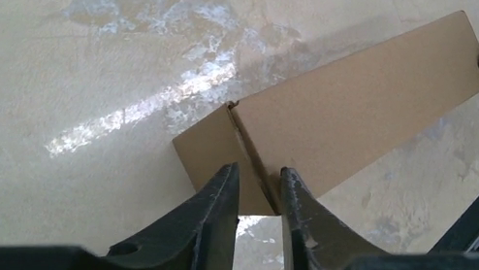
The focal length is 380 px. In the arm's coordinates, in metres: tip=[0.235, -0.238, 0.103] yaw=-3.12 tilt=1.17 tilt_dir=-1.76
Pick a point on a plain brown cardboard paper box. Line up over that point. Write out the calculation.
Plain brown cardboard paper box: pixel (333, 118)
Going straight down, the gripper lands at: (256, 174)
Offset right in the picture ~ 0.037 m
Offset up in the picture ~ 0.026 m
Picture right, in the arm's axes = (cos(yaw), sin(yaw)) = (cos(-3.12), sin(-3.12)) = (-1.000, -0.022)
Picture up, in the arm's axes = (-sin(yaw), cos(yaw)) = (0.022, -1.000)
Move = offset right * picture right + offset up * picture up = 0.037 * (-1.000, -0.022) + 0.026 * (0.022, -1.000) = (-0.036, -0.027) m
Goal = tip + move = (0.235, -0.238) + (-0.036, -0.027) = (0.199, -0.265) m
Distance to move = sqrt((-0.036)**2 + (-0.027)**2) = 0.045 m
Lined up already (within 0.02 m)? 0.045 >= 0.02, so no
